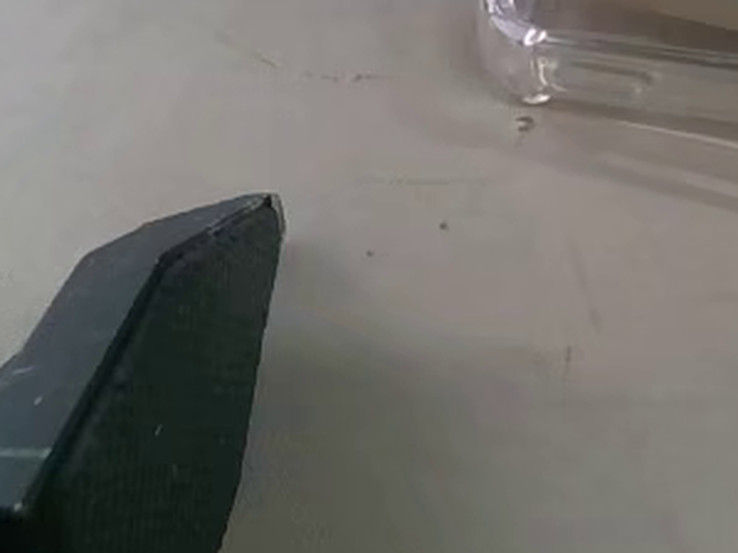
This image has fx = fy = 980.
In the real scene, point <652, 371> and point <151, 527> are separated by 51 mm, point to point.
In the real scene, point <275, 253> and point <146, 494> are separated by 36 mm, point to point.
In the real scene, point <699, 211> and point <623, 398> are separated by 25 mm, point to point.
Seen from the camera, point <699, 211> lies at a depth of 107 mm.
In this image, the depth of point <275, 253> is roughly 102 mm.
